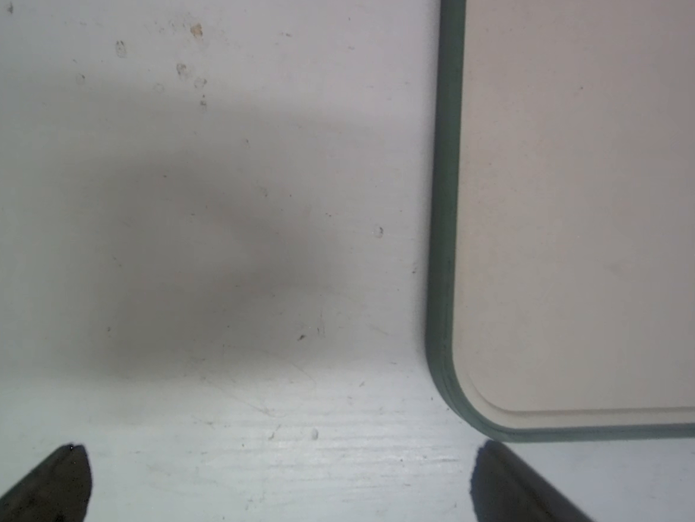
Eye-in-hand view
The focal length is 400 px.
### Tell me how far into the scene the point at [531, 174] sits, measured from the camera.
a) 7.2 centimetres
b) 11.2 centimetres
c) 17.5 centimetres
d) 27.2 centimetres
c

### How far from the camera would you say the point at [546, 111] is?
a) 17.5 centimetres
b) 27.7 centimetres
a

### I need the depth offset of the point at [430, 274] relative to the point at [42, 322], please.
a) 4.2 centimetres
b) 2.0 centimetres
a

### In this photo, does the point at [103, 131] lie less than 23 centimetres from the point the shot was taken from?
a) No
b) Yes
b

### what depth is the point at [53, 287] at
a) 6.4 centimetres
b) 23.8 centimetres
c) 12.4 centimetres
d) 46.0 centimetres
c

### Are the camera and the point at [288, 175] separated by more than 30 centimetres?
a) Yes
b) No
b

